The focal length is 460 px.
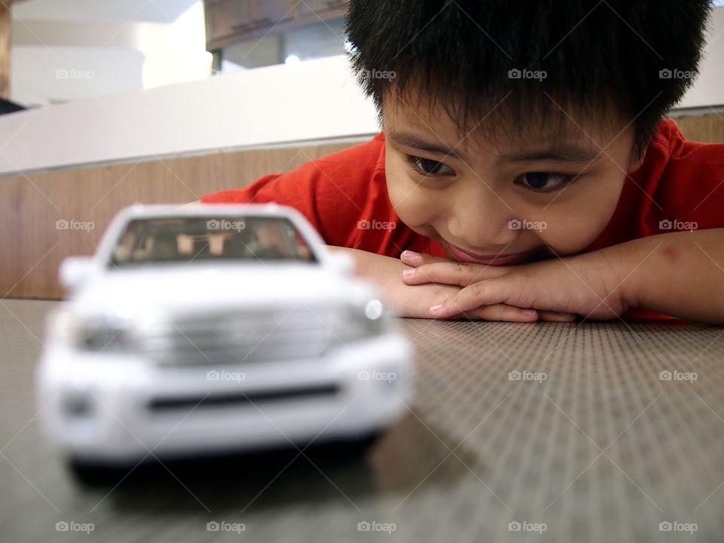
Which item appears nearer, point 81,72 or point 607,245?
point 81,72

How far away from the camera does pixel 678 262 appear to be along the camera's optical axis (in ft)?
1.38

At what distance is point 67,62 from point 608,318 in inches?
18.2

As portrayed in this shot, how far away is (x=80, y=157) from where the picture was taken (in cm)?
32

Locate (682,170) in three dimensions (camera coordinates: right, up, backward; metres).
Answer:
(0.36, 0.11, -0.52)

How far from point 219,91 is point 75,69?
29 centimetres

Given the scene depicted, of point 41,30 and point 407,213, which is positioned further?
point 407,213

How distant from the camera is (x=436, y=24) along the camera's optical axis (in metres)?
0.29

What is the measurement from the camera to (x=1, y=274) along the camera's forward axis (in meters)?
0.22

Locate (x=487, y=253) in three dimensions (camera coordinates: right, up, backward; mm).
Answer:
(116, 17, -423)

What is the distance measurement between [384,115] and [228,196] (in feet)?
0.65

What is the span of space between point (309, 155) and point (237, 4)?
1.31 ft

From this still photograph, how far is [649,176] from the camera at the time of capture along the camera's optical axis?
0.51 meters

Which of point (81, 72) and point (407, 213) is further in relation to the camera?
point (407, 213)

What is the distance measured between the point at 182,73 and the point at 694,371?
30 cm

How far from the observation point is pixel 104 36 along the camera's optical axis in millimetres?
247

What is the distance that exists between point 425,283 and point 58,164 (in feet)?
1.06

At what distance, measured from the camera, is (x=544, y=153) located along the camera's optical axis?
1.06 feet

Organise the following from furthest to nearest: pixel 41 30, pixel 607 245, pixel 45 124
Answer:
1. pixel 607 245
2. pixel 45 124
3. pixel 41 30

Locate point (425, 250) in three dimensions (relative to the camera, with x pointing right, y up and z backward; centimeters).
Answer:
(8, 2, -54)

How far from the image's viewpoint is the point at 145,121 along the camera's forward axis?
41cm

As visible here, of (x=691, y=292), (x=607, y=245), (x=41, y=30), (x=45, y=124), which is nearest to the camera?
(x=41, y=30)

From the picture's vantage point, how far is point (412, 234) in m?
0.56
